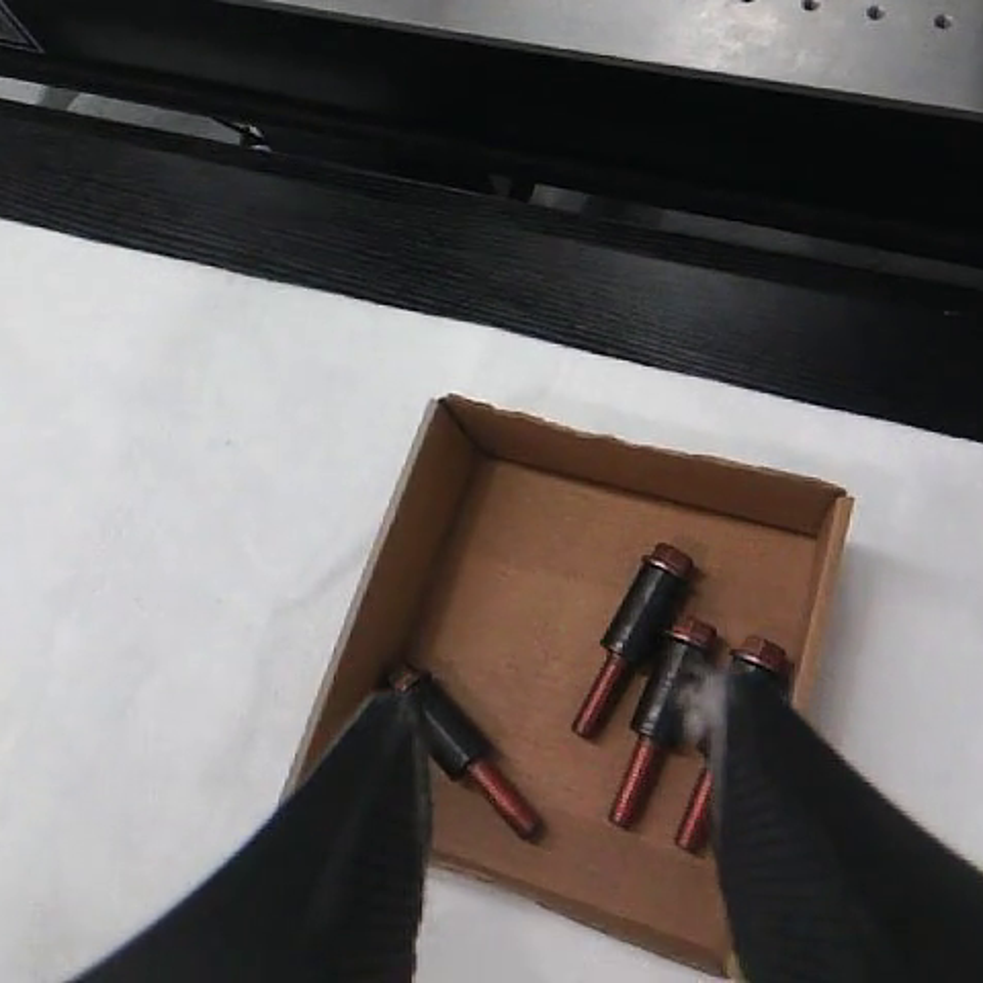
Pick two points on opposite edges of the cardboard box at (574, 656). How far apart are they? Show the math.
Actual span ~ 15.6 cm
Opposite edges: (503, 884), (641, 447)
Span in the image = sqrt((641 - 503)**2 + (884 - 447)**2) = 458 px
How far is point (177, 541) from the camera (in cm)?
40.7
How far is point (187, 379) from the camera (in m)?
0.433
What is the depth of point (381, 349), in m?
0.425
